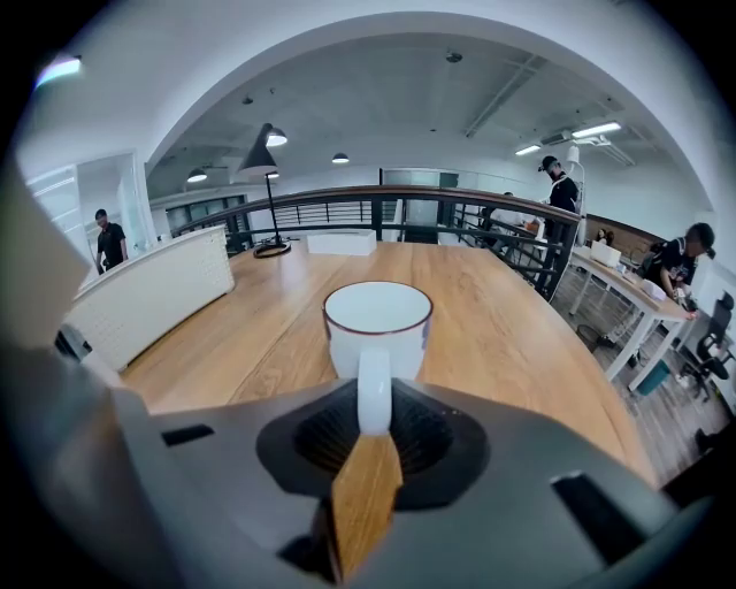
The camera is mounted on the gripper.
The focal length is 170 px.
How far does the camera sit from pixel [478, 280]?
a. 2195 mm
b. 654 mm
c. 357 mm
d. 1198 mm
c

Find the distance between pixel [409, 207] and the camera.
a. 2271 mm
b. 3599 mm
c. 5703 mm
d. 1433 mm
c

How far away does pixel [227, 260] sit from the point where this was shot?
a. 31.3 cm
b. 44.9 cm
a

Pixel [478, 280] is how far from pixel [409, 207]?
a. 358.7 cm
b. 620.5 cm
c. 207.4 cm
b

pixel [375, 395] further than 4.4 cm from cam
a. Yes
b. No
a

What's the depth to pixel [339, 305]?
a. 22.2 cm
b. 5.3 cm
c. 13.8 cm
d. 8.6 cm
c

